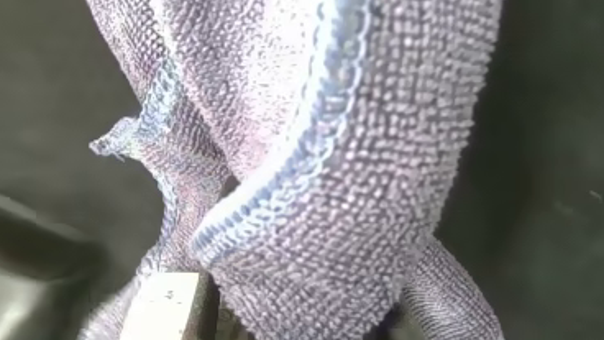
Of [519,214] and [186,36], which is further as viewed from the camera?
[519,214]

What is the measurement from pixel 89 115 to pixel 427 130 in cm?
15.3

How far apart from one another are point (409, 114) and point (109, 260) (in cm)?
16.7

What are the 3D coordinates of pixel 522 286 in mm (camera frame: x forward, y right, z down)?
(197, 78, 42)

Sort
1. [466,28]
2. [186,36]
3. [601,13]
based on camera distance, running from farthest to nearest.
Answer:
[601,13] → [186,36] → [466,28]

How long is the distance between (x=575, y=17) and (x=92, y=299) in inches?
7.88

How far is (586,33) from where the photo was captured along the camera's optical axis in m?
0.178

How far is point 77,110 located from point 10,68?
0.030 metres

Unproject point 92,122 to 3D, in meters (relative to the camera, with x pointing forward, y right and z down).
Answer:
(0.193, -0.078, -0.018)

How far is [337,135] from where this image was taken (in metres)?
0.073

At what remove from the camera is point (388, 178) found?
0.075 meters

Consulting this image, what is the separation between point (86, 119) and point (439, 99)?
0.155 metres

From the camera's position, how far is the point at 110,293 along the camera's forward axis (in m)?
0.209

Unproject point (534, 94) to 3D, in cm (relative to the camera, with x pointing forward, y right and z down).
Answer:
(18.3, 7.4, -2.4)

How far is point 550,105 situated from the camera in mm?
183

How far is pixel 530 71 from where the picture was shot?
0.595 ft

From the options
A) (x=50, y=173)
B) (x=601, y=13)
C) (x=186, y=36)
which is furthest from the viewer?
(x=50, y=173)

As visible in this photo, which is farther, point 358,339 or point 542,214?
point 542,214

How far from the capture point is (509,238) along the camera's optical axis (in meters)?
0.194

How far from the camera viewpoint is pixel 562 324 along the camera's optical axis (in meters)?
0.200

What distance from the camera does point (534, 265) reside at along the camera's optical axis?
0.195m

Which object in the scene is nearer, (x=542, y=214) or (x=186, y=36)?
(x=186, y=36)
